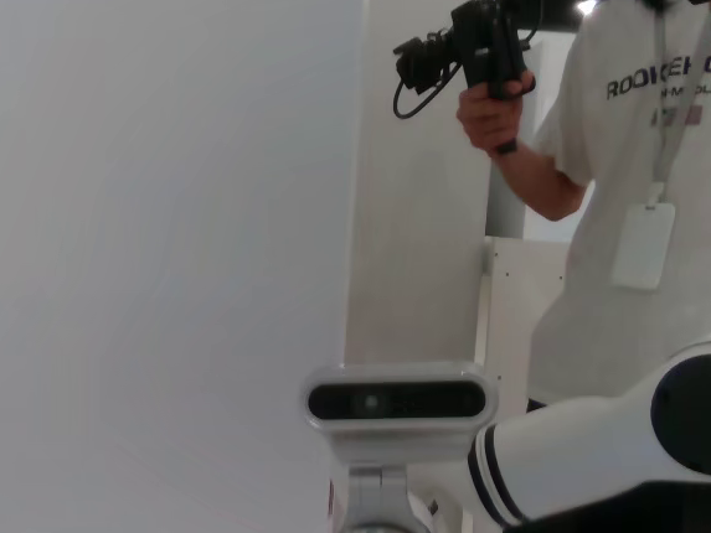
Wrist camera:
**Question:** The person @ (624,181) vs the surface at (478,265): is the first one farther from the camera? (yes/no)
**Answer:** no

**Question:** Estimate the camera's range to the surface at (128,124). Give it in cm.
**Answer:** 68.7 cm

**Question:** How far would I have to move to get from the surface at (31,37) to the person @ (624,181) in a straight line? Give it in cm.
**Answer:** 71.3 cm

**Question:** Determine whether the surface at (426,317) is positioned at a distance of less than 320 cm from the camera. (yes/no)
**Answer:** yes

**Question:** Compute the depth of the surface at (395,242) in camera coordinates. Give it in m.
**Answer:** 1.768 m

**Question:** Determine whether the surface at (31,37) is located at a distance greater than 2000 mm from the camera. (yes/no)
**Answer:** no

